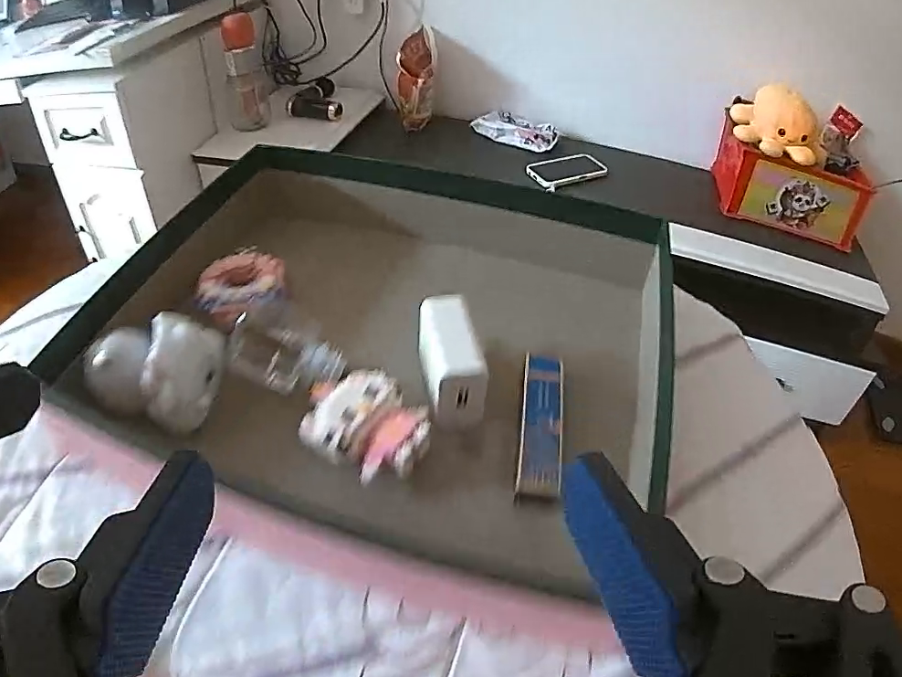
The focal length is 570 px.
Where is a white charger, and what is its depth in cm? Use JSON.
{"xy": [454, 366], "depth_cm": 24.4}
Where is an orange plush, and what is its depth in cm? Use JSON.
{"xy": [779, 123], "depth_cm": 81.7}
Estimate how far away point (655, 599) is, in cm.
7.0
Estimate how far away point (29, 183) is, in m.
2.03
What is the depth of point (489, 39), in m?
1.13
